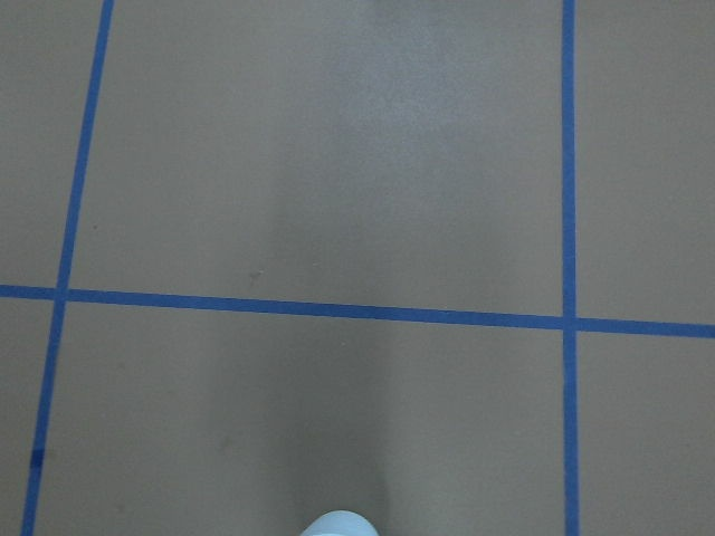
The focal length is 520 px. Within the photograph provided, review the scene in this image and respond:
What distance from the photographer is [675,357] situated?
1.261ft

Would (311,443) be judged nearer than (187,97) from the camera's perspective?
Yes

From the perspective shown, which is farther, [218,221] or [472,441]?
[218,221]

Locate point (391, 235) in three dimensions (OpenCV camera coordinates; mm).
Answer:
(27, -25, 410)

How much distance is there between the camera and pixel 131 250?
420 mm

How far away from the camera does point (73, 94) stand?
0.446 m

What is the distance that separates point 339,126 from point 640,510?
369 mm

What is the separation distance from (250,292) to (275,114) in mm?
151

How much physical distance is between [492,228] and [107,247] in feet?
1.021

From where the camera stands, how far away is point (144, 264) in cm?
41.7

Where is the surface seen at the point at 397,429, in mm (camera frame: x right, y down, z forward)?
(29, 122, 386)

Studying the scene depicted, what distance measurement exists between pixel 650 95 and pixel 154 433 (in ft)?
1.564

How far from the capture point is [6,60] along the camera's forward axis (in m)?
0.455

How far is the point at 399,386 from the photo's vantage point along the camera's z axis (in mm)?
391

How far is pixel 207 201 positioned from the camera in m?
0.423

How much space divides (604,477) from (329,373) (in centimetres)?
21.5

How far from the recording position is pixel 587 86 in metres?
0.422

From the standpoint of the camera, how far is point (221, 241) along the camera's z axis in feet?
1.368

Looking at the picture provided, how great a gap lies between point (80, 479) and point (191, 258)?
7.39 inches

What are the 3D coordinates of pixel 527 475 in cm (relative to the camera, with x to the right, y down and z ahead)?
(12.4, 15.3, 37.6)

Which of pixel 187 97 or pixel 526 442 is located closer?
pixel 526 442
